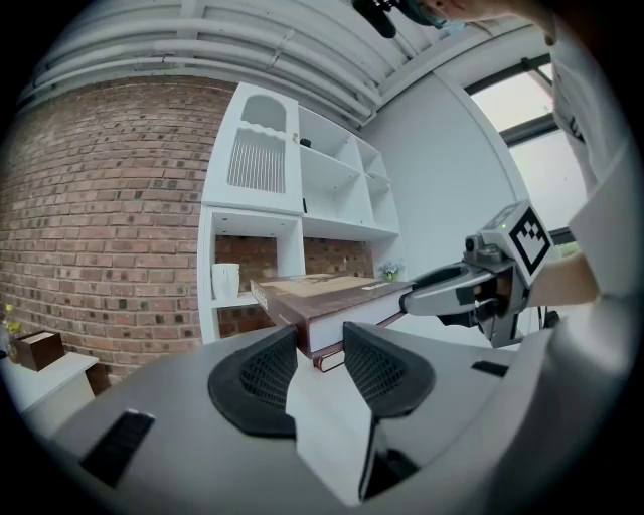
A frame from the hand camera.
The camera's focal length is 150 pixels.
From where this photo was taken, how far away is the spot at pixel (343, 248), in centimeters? ~100.5 cm
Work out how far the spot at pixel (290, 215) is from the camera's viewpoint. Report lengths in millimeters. ~473 mm
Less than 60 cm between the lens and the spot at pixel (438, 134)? no
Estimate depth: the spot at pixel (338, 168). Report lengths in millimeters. ~708 mm
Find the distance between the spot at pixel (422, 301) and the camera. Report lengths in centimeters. ~12.8 cm
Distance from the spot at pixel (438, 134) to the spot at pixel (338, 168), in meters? ~0.974 m
